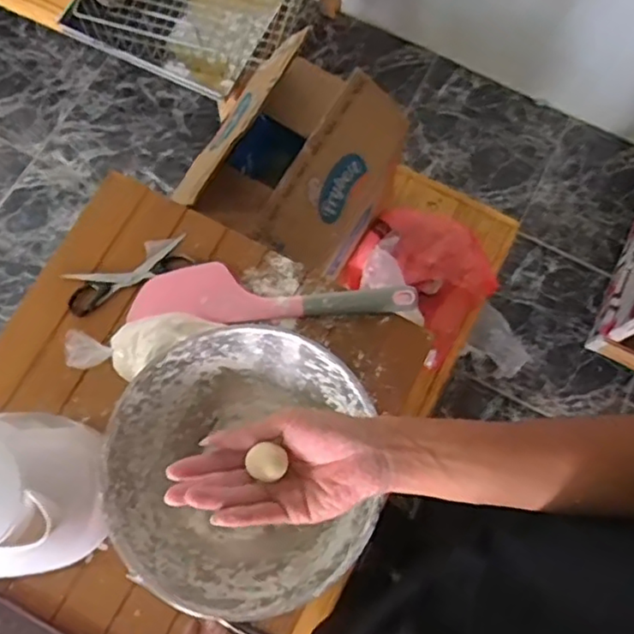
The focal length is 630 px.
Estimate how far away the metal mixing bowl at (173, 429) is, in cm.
63.0
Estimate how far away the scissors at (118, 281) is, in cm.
73.0
